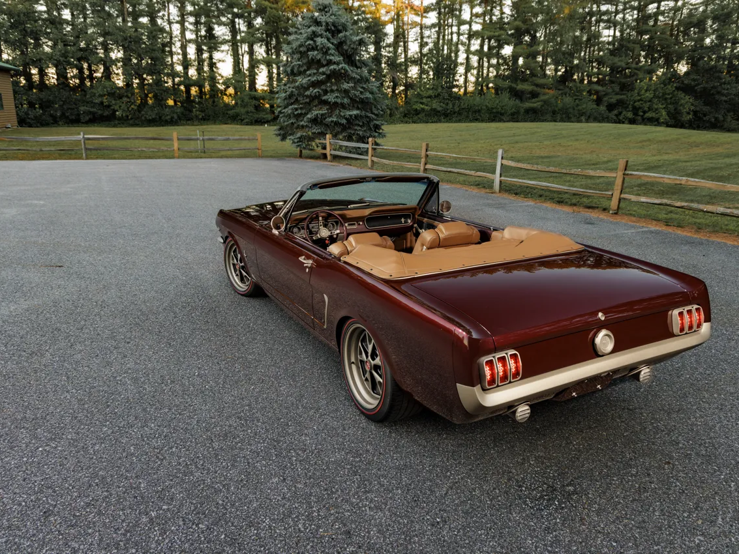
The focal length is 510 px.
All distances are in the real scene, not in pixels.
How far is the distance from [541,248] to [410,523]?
1768 millimetres

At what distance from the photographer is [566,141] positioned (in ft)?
85.5

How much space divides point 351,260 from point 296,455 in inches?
42.5

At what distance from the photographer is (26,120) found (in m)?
35.6

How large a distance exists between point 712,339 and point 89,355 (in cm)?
463

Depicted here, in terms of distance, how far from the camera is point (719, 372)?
342cm

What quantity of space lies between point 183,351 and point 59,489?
4.87 ft

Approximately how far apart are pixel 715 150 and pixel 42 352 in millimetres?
25064

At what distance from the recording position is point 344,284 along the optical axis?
9.36ft

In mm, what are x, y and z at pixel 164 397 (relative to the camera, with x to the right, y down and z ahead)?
(-1236, 730, 3100)

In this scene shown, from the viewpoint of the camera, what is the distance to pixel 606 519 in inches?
84.3

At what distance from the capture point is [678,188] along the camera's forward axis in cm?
1291

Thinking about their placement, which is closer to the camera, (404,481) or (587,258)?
(404,481)

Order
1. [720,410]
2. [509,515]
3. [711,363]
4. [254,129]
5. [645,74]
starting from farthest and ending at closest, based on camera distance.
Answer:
[645,74]
[254,129]
[711,363]
[720,410]
[509,515]

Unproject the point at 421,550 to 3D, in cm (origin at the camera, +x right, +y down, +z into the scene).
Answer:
(20, 107, 200)

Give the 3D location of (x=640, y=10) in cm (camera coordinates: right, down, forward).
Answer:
(2587, -2552, 4908)

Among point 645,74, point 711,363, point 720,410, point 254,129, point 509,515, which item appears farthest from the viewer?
point 645,74

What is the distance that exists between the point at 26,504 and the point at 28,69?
46.2 metres

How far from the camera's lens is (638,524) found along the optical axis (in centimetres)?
212

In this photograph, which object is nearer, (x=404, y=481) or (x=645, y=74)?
(x=404, y=481)

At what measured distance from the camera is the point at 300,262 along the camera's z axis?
3.36 metres

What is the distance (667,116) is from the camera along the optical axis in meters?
43.6

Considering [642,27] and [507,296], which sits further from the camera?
[642,27]
